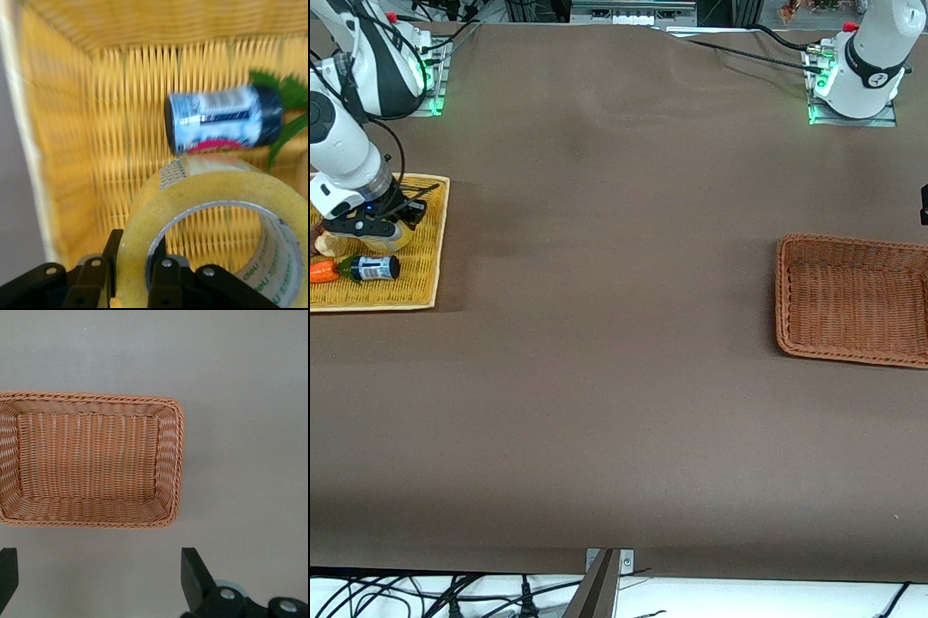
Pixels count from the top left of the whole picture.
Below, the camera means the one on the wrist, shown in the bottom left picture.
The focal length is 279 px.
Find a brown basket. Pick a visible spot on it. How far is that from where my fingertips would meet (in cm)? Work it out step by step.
Where the fingertips would meet: pixel (100, 554), depth ≈ 16.4 cm
Brown basket: pixel (83, 396), depth ≈ 47.5 cm
Forward = object depth - fingertip depth = 47.5 - 16.4 = 31.1 cm
Right of the fingertips ≈ -4.8 cm
Down from the fingertips ≈ -15.2 cm
Total distance = sqrt(forward^2 + right^2 + down^2) = sqrt(31.1^2 + (-4.8)^2 + (-15.2)^2) = 34.9 cm
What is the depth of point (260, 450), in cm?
57.0
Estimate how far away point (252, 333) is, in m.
0.530
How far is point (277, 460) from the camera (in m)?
0.576
